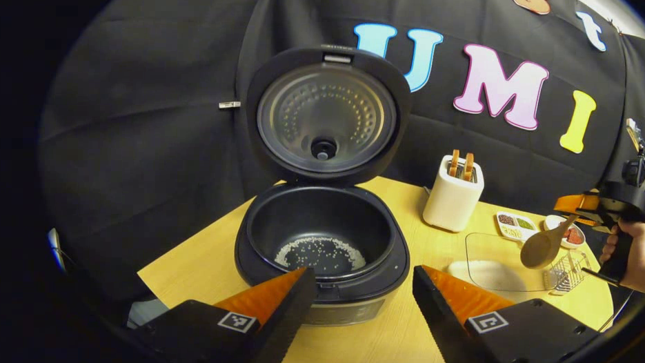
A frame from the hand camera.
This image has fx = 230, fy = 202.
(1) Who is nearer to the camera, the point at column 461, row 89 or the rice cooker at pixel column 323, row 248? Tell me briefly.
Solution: Closer: the rice cooker at pixel column 323, row 248
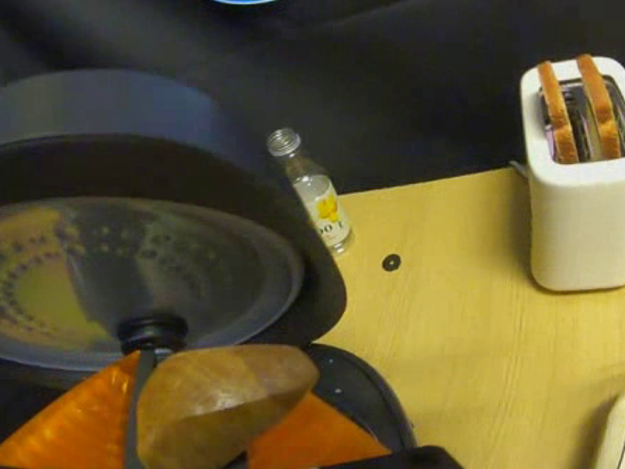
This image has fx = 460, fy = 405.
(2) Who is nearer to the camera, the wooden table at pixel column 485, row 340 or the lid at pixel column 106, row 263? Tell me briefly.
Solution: Closer: the lid
